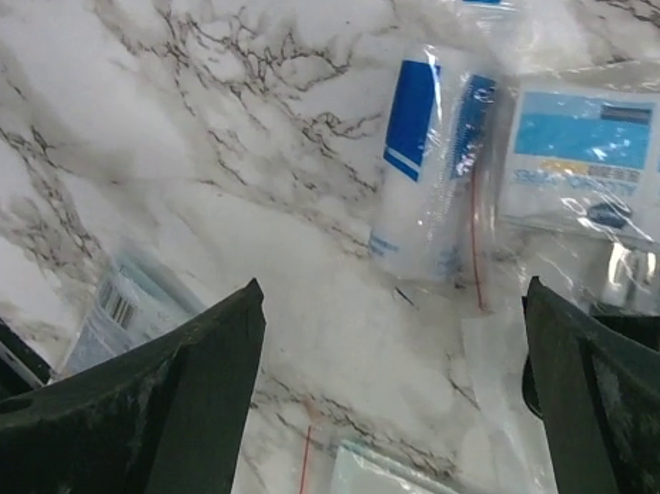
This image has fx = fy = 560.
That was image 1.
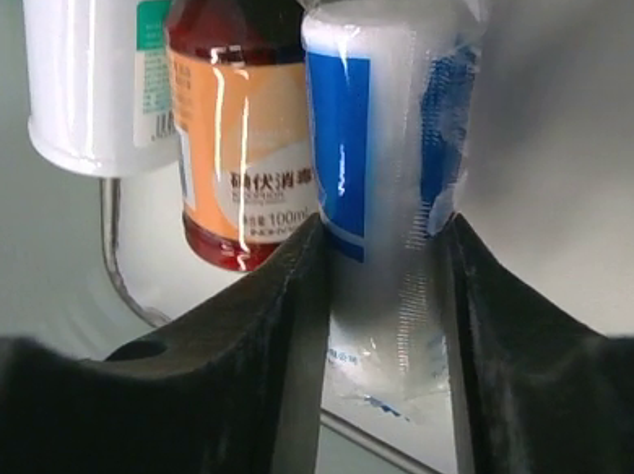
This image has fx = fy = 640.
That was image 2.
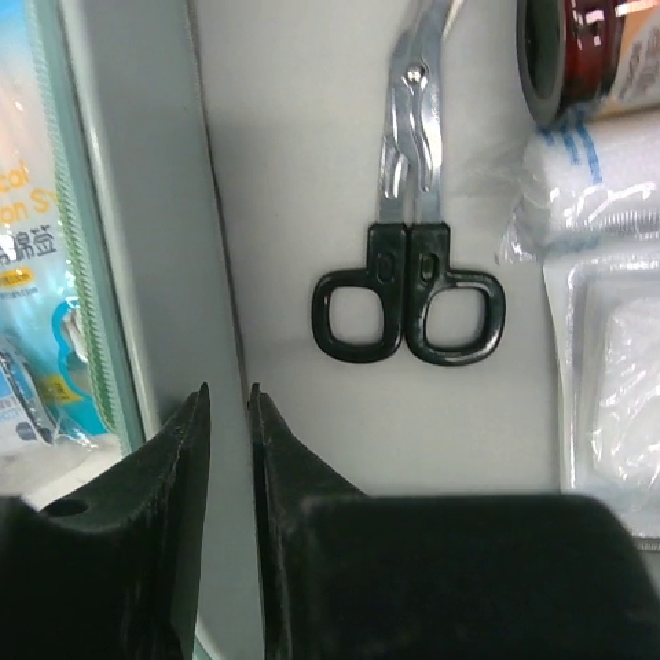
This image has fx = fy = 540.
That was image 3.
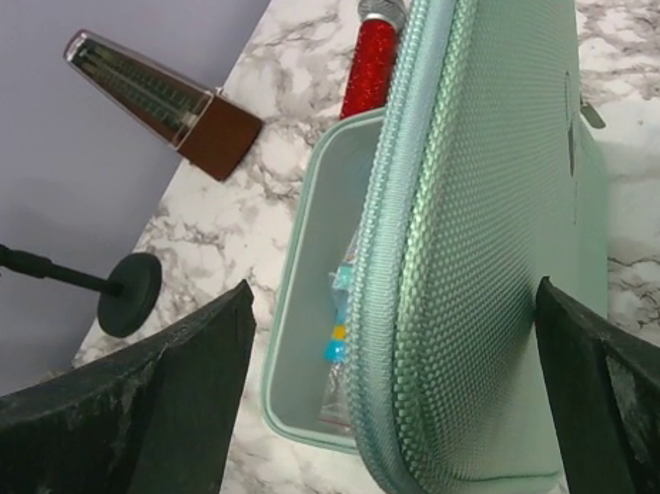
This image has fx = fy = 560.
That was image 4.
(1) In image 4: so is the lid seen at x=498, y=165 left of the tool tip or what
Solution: No.
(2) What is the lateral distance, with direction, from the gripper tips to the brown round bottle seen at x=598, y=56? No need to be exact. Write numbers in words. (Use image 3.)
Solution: Eight centimetres to the right.
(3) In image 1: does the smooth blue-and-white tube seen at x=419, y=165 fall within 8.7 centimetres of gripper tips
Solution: Yes.
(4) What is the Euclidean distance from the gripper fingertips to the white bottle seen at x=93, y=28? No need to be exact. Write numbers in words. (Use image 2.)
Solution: Nine centimetres.
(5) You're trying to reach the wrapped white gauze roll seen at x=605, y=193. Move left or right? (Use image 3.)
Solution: Right.
